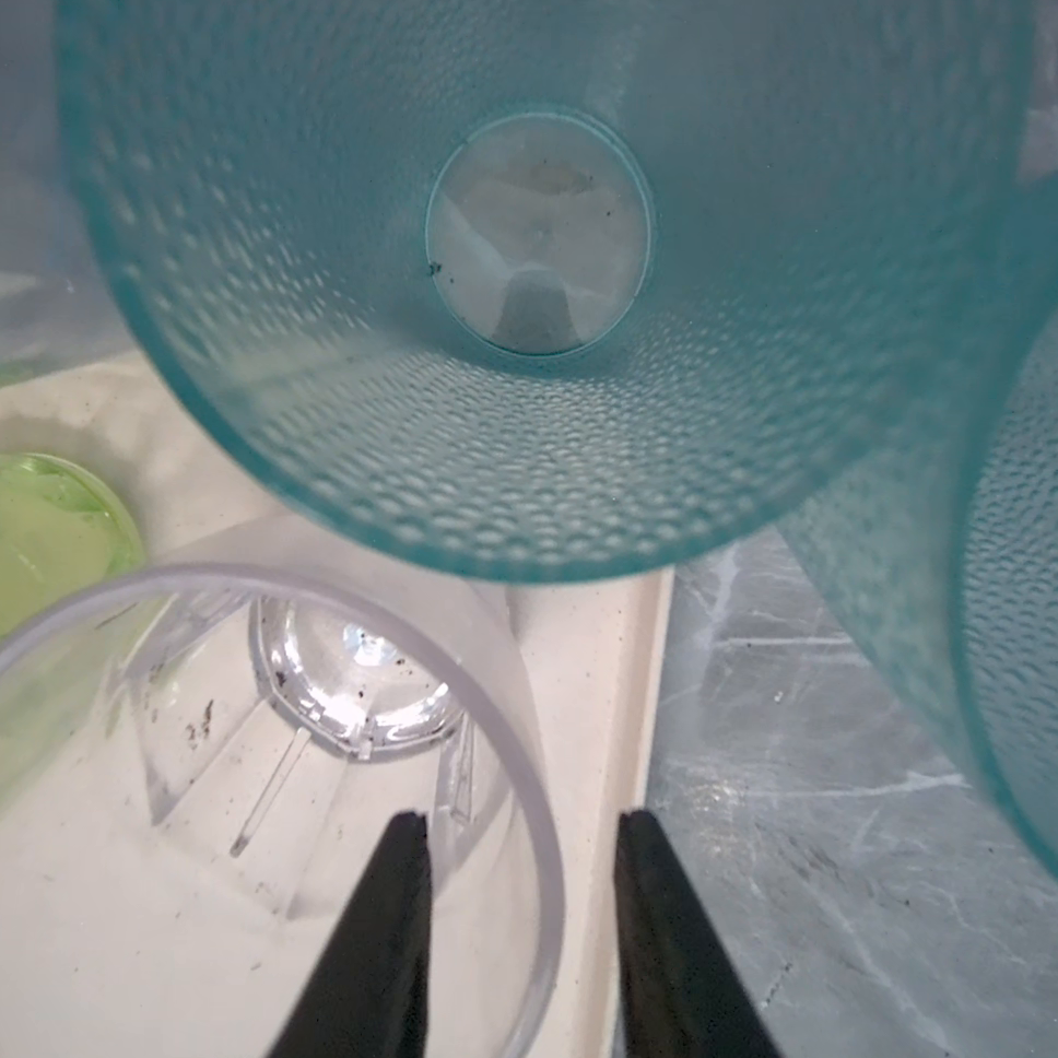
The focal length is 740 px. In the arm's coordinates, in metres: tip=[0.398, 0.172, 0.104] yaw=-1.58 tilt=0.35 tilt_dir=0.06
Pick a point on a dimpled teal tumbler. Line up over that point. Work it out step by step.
Dimpled teal tumbler: at (540, 169)
Spot straight below the gripper: (526, 850)
Error right in the picture ≈ 0.001 m
Error up in the picture ≈ 0.097 m
Picture right, in the arm's axes = (cos(yaw), sin(yaw)) = (cos(-1.58), sin(-1.58)) = (-0.009, -1.000)
Picture up, in the arm's axes = (-sin(yaw), cos(yaw)) = (1.000, -0.009)
Move = error right · picture right + error up · picture up = 0.001 · (-0.009, -1.000) + 0.097 · (1.000, -0.009) = (0.097, -0.002) m
Goal = tip + move = (0.398, 0.172) + (0.097, -0.002) = (0.495, 0.170) m
Distance to move = √(0.097² + (-0.002)²) = 0.097 m
Lined up to begin with (within 0.02 m)? 0.097 ≥ 0.02, so no
